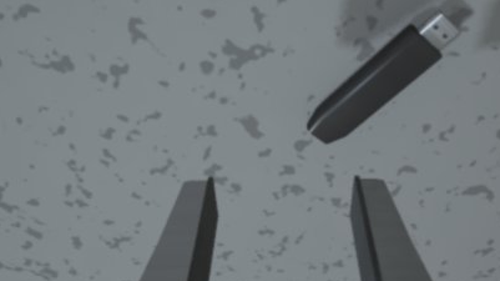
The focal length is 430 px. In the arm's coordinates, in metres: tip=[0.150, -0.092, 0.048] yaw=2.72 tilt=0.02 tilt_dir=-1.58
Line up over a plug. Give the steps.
Plug: at (382, 79)
Where the gripper would land: (283, 109)
Offset right in the picture ≈ 0.026 m
Offset up in the picture ≈ 0.014 m
Picture right, in the arm's axes = (cos(yaw), sin(yaw)) = (cos(2.72), sin(2.72)) = (-0.912, 0.409)
Picture up, in the arm's axes = (-sin(yaw), cos(yaw)) = (-0.409, -0.912)
Move = offset right × picture right + offset up × picture up = 0.026 × (-0.912, 0.409) + 0.014 × (-0.409, -0.912) = (-0.029, -0.002) m
Goal = tip + move = (0.150, -0.092) + (-0.029, -0.002) = (0.121, -0.094) m
Length of the move = √((-0.029)² + (-0.002)²) = 0.029 m
Already lined up (within 0.02 m)? 0.029 ≥ 0.02, so no
